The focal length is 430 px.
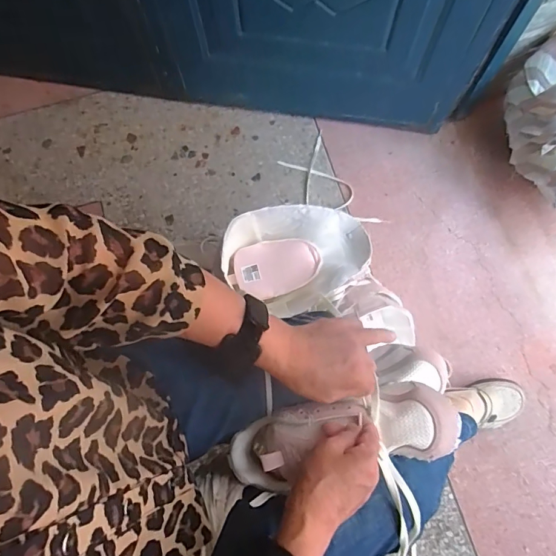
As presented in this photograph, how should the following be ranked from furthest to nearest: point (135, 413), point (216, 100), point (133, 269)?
point (216, 100) > point (135, 413) > point (133, 269)

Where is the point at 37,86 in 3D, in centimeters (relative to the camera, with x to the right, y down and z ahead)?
(-64.8, -51.7, 116.0)

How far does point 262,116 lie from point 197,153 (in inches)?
7.47

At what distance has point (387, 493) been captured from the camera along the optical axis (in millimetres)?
450

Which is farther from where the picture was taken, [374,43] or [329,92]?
[329,92]

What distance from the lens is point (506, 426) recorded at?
90.0 centimetres

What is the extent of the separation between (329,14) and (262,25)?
4.99 inches

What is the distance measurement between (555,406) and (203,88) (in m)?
1.089

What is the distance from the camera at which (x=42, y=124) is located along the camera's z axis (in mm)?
1125

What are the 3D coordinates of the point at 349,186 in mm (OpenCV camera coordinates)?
(172, -221, 1041)

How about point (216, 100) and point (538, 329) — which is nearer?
point (538, 329)

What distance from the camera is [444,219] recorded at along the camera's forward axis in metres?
1.034

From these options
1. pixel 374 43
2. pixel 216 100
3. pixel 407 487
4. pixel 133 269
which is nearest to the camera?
pixel 133 269

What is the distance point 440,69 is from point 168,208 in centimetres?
67.1

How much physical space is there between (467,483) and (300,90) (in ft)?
3.003

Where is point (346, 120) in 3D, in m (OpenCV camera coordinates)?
(0.172, -0.395, 1.077)

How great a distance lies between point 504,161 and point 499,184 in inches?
2.54

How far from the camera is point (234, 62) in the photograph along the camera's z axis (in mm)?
921

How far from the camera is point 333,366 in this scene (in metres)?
0.395

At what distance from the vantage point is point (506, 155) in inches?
42.97

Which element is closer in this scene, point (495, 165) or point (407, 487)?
point (407, 487)

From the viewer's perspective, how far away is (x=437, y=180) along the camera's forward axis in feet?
3.478

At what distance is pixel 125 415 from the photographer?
34.0 cm
